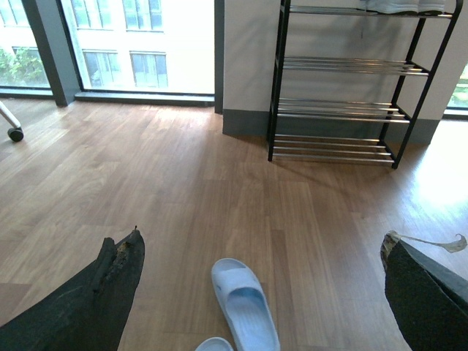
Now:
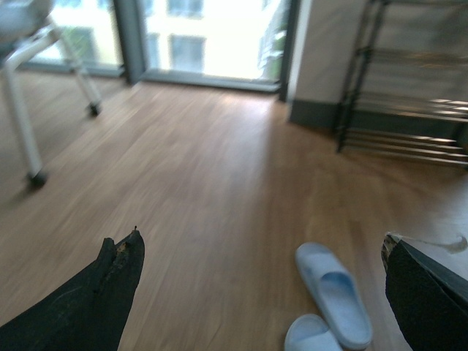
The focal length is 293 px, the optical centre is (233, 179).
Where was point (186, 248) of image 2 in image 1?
hidden
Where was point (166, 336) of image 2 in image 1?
out of view
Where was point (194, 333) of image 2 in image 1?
out of view
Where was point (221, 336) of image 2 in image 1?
out of view
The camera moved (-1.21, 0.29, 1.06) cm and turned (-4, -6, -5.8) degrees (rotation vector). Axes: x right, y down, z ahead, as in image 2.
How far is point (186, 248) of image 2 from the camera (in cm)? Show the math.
Same point in image 1: hidden, so can't triangulate
Depth ≈ 69.0 cm
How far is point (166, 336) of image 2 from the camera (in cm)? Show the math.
Same point in image 1: out of view, so can't triangulate
Depth ≈ 53.1 cm
